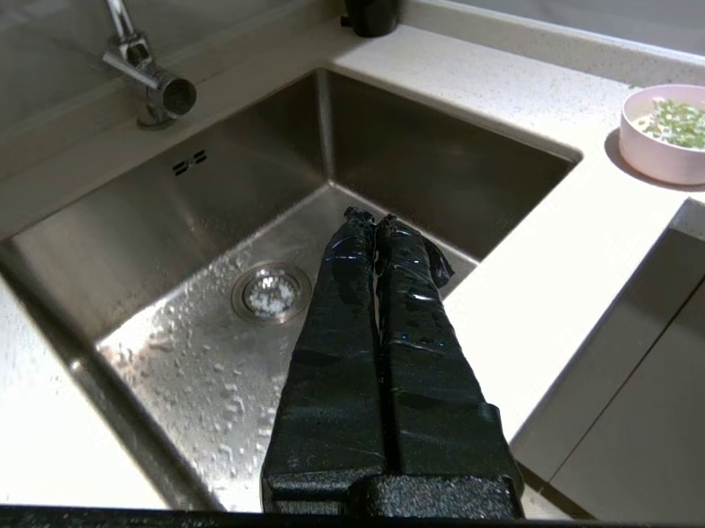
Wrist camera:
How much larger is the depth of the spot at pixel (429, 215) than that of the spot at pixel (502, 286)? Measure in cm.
Depth difference is 34.0 cm.

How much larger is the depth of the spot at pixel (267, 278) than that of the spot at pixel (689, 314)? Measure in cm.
Depth difference is 16.6 cm.

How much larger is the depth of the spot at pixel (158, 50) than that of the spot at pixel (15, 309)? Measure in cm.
Depth difference is 21.3 cm.

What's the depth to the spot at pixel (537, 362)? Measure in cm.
Roughly 33.8 cm from the viewpoint.

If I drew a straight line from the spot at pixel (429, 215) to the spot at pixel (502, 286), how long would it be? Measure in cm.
Around 35.2 cm, point to point.

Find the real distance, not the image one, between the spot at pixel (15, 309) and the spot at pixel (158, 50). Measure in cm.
Around 39.3 cm, point to point.

